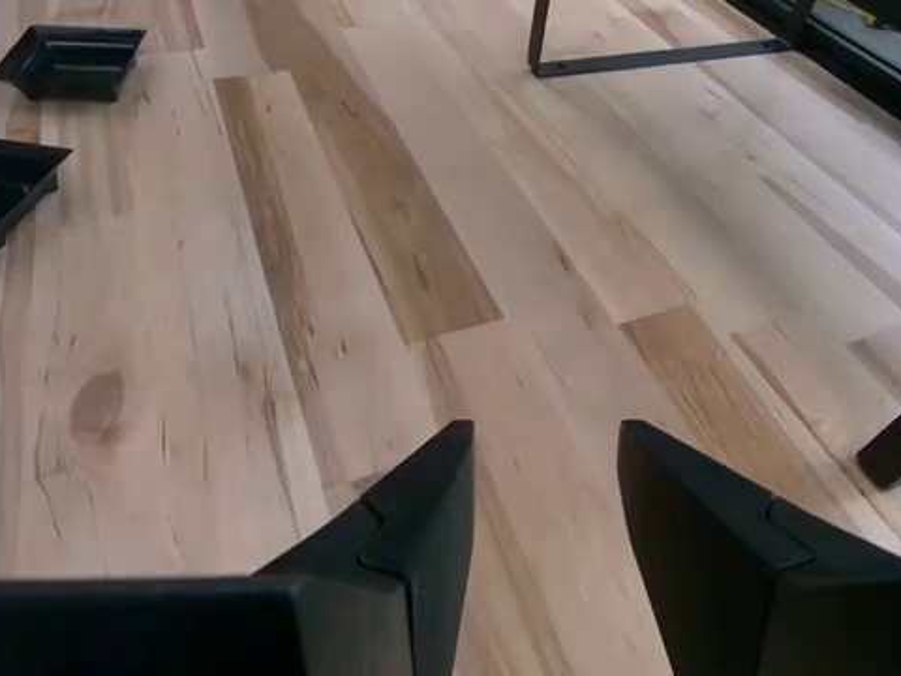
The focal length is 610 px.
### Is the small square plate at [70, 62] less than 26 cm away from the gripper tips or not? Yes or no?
no

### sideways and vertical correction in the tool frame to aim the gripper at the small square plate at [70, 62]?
25.7 cm left and 8.5 cm up

